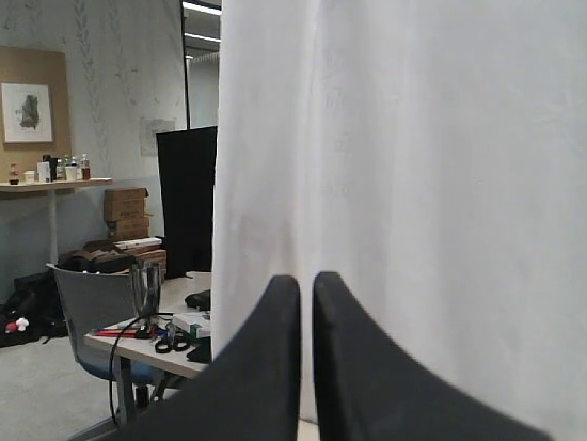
The camera sees the cluttered desk located at (x=159, y=345) at a depth of 134 cm.
In this image, the depth of point (x=70, y=216) is roughly 458 cm.
In this image, the depth of the grey chair located at (x=94, y=306) is roughly 185 cm.
Along the camera's viewing axis, point (x=59, y=394) is 292 cm out.
The estimated depth of point (x=493, y=326) from the camera is 72 cm.
The cluttered desk located at (x=159, y=345) lies at a distance from the grey chair located at (x=94, y=306) of about 62 cm.
Taking depth into account, point (x=53, y=414) and point (x=62, y=221) are 221 cm apart.
